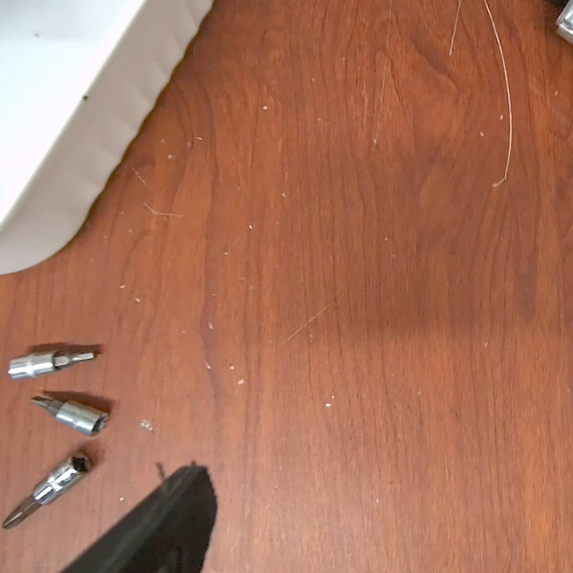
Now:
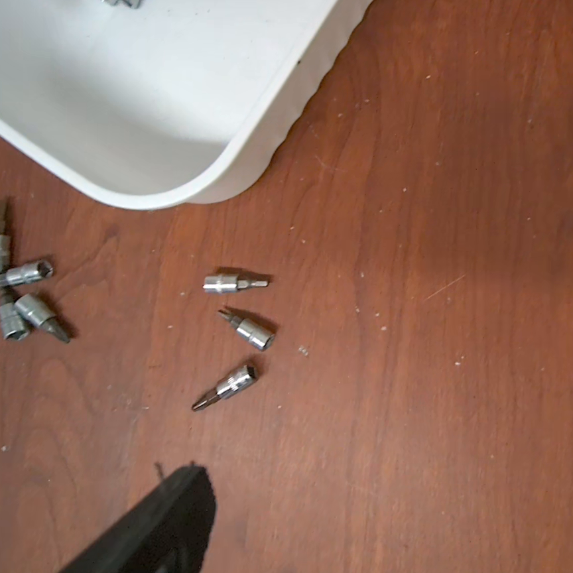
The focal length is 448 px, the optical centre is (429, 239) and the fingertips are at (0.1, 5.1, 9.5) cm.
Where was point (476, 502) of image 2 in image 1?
[366, 557]
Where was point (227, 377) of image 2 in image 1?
[48, 477]
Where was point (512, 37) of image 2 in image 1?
[349, 62]
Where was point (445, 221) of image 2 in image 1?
[299, 253]
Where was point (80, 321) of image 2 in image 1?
out of view
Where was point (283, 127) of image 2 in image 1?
[95, 174]
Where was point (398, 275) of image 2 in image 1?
[253, 320]
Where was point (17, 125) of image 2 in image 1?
out of view
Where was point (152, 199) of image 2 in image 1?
out of view
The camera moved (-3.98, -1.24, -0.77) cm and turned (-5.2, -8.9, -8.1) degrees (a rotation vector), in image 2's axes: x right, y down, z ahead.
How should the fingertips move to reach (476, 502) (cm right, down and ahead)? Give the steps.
Same point in image 1: (366, 557)
Lens distortion: small
With the camera's turn undone = (366, 557) rotated by (5.2, 8.9, 8.1) degrees = (399, 489)
Disparity in x = 399 − 476 = -77 px
Pixels from centre = 399 − 429 = -30 px
Depth = (focal length × move right − pixels from centre × move ahead) / disparity = (448 × (-3.98) − (-30) × (-0.77)) / (-77) = (-1783.04 − 23.1) / (-77) = -1806.14 / (-77) = 23.5 cm
Right of the camera ≈ 2.5 cm
Down from the camera ≈ 12.9 cm
From the fingertips = (right, down, depth) − fingertips = (2.5, 12.9, 23.5) − (0.1, 5.1, 9.5) = (2.4, 7.8, 14.0) cm
Between the fingers? no
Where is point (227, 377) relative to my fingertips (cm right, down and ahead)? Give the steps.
Same point in image 1: (48, 477)
Lens distortion: small
With the camera's turn undone = (48, 477) rotated by (5.2, 8.9, 8.1) degrees = (143, 362)
Disparity in x = 143 − 227 = -84 px
Pixels from centre = 143 − 429 = -286 px
Depth = (focal length × move right − pixels from centre × move ahead) / disparity = (448 × (-3.98) − (-286) × (-0.77)) / (-84) = (-1783.04 − 220.22) / (-84) = -2003.26 / (-84) = 23.8 cm
Right of the camera ≈ -10.7 cm
Down from the camera ≈ 6.8 cm
From the fingertips = (right, down, depth) − fingertips = (-10.7, 6.8, 23.8) − (0.1, 5.1, 9.5) = (-10.8, 1.7, 14.3) cm
Between the fingers? no
